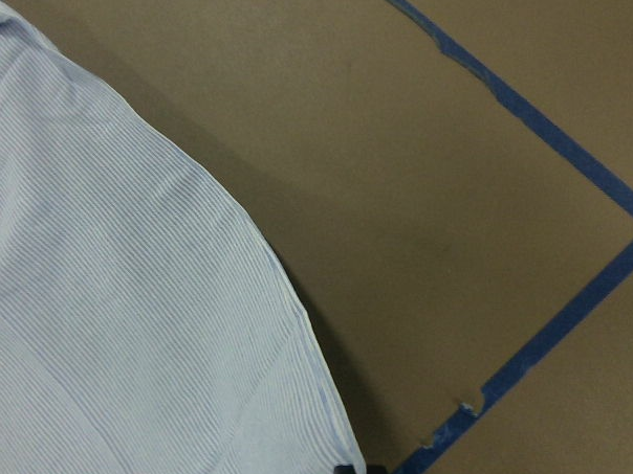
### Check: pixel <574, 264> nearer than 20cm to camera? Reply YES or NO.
NO

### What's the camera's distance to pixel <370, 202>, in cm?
26.2cm.

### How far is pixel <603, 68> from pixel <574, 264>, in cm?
Around 10.2cm.

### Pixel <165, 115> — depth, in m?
It's 0.292m away.

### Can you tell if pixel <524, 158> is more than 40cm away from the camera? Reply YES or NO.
NO

